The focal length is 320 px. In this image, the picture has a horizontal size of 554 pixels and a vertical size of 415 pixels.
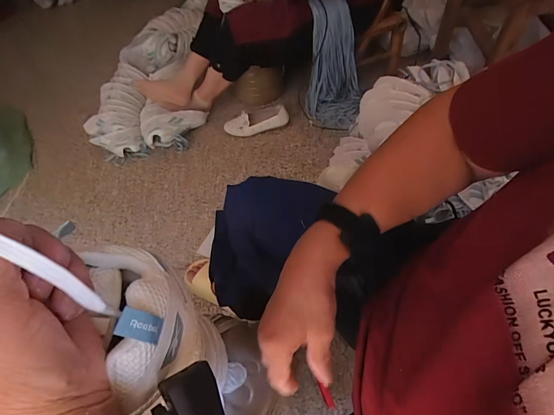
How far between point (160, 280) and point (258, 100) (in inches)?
44.80

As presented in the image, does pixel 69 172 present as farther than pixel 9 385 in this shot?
Yes

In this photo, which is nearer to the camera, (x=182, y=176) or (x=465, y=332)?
(x=465, y=332)

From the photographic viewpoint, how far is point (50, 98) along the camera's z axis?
160.9 centimetres

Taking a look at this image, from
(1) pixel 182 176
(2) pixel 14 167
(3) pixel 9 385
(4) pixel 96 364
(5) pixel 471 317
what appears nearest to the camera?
(3) pixel 9 385

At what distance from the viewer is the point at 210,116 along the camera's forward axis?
127.0cm

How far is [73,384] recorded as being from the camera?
0.15 m

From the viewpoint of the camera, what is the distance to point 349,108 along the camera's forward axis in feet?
3.73

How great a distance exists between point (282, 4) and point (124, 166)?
768mm

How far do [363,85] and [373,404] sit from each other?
1.12 meters

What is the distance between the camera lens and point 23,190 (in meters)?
1.19

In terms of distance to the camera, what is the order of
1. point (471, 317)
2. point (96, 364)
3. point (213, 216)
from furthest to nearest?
1. point (213, 216)
2. point (471, 317)
3. point (96, 364)

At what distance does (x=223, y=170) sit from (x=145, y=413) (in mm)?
963

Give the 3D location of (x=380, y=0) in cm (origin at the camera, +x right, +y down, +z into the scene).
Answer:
(29.0, -58.4, 91.3)

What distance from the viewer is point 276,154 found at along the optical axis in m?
1.13

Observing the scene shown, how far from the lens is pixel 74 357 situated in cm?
15.4

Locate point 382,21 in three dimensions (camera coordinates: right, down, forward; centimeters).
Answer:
(32.7, -58.1, 101.1)

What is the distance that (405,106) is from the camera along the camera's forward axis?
0.75 m

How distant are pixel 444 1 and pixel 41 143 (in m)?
1.64

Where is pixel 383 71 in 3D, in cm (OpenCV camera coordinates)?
(38.6, -49.6, 118.3)

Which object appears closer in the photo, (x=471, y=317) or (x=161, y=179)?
(x=471, y=317)

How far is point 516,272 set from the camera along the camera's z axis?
0.19 m

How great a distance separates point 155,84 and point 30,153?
0.63 metres
